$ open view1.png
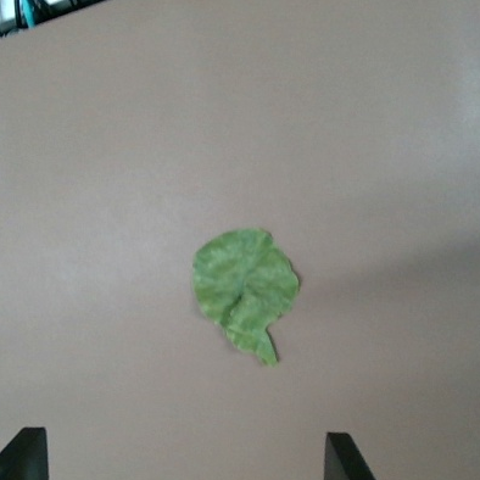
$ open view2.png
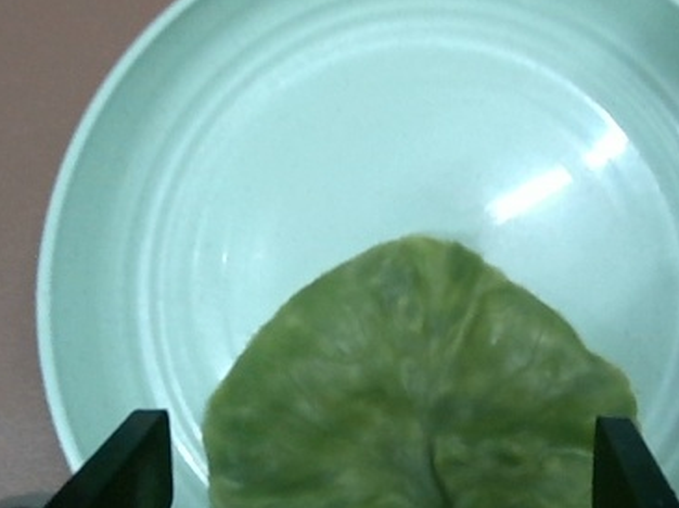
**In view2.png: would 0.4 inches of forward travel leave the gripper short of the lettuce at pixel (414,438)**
Yes

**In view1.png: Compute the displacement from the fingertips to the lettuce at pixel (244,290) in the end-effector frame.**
Right 1.5 inches / up 0.7 inches / forward 13.4 inches

